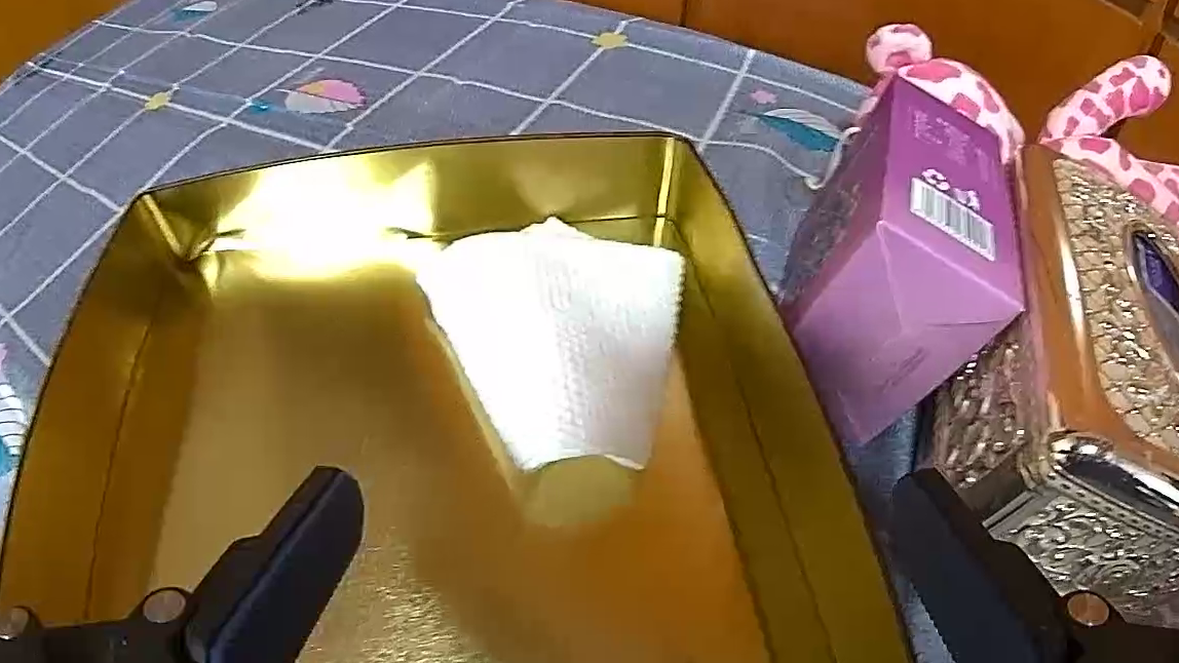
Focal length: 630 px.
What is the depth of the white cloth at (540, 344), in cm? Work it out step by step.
True span ≈ 9.0 cm
Edge pixels: (452, 346), (673, 342)
Span in the image = √((673 - 452)² + (346 - 342)²) = 221 px
Distance = focal length · true span / span in the image = 630 · 9.0 / 221 = 25.7 cm
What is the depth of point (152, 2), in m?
0.551
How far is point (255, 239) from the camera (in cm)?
28.2
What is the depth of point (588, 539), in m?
0.207
